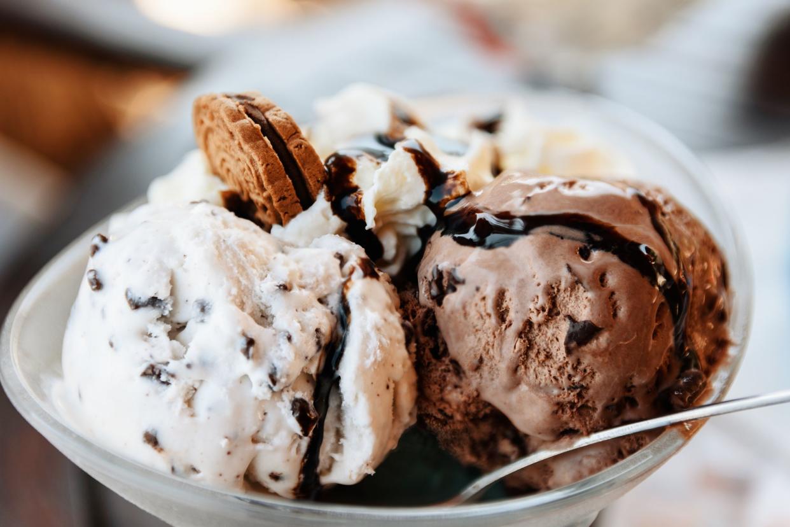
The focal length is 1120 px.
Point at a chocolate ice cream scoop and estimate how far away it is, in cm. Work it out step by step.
Position in the image: (562, 314)
Opposite edges: (420, 373), (717, 251)
Size in pixels = √((717 - 420)² + (373 - 251)²) = 321 px
True size ≈ 5.7 cm
Distance = focal length · true size / size in pixels = 1120 · 5.7 / 321 = 19.9 cm
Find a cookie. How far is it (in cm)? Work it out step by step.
Position in the image: (259, 153)
Opposite edges: (204, 95), (308, 207)
Size in pixels = √((308 - 204)² + (207 - 95)²) = 153 px
True size ≈ 2.8 cm
Distance = focal length · true size / size in pixels = 1120 · 2.8 / 153 = 20.5 cm
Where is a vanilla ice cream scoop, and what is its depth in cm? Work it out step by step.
Position in the image: (237, 354)
Opposite edges: (72, 310), (414, 401)
Size in pixels = √((414 - 72)² + (401 - 310)²) = 354 px
True size ≈ 6.1 cm
Distance = focal length · true size / size in pixels = 1120 · 6.1 / 354 = 19.3 cm
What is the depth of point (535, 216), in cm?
19.9
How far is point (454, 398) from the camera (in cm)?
20.4
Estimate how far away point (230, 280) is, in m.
0.194
